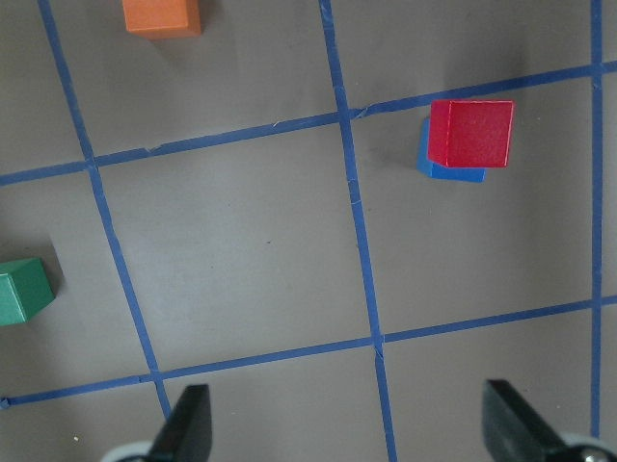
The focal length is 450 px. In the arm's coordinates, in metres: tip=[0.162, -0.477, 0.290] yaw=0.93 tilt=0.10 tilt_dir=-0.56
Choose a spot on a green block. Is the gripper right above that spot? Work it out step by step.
Green block: at (26, 294)
Going straight down, the gripper lands at: (320, 226)
Gap right in the image ≈ -0.281 m
Gap up in the image ≈ -0.050 m
Image right, in the arm's axes = (cos(yaw), sin(yaw)) = (cos(0.93), sin(0.93)) = (0.598, 0.802)
Image up, in the arm's axes = (-sin(yaw), cos(yaw)) = (-0.802, 0.598)
Move = gap right · image right + gap up · image up = -0.281 · (0.598, 0.802) + (-0.050) · (-0.802, 0.598) = (-0.128, -0.255) m
Target = tip + move = (0.162, -0.477) + (-0.128, -0.255) = (0.034, -0.732) m
Distance to move = √((-0.128)² + (-0.255)²) = 0.285 m
Lined up (within 0.02 m)? 0.285 ≥ 0.02, so no
